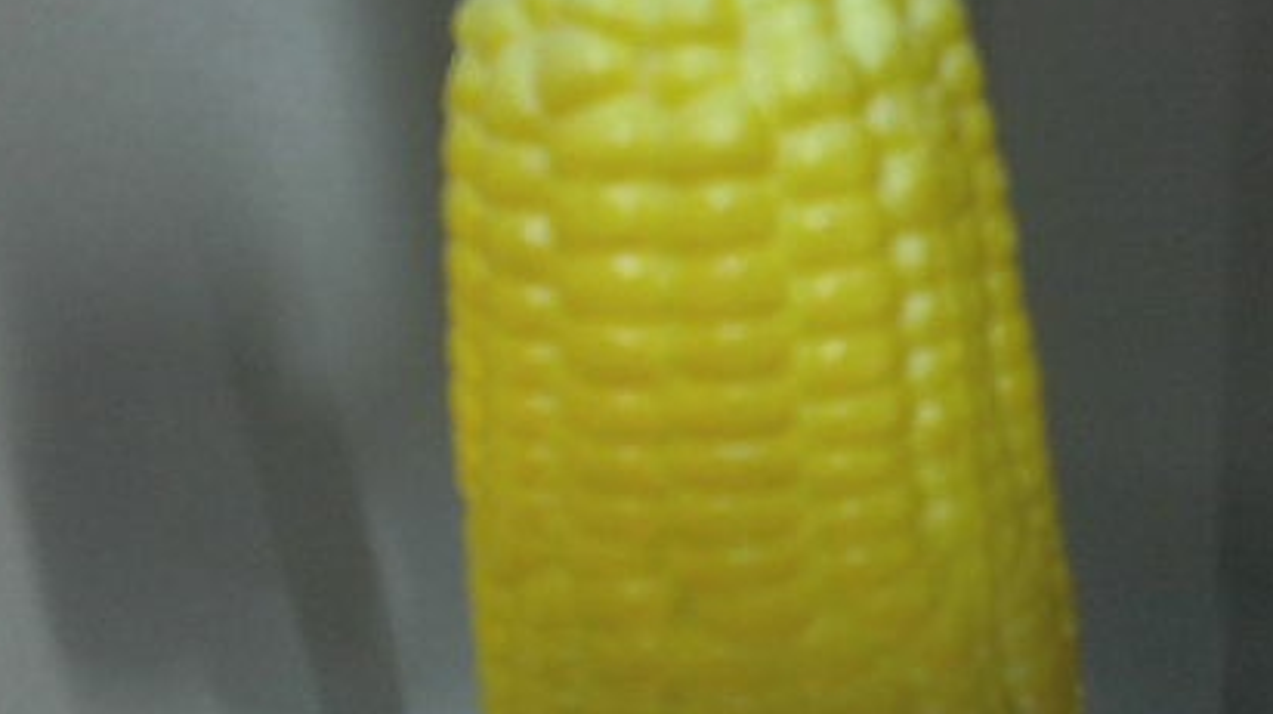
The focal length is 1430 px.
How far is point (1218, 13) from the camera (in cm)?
12.5
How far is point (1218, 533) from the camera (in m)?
0.144
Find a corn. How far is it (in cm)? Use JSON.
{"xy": [770, 579], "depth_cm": 9.1}
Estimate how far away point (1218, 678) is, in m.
0.151
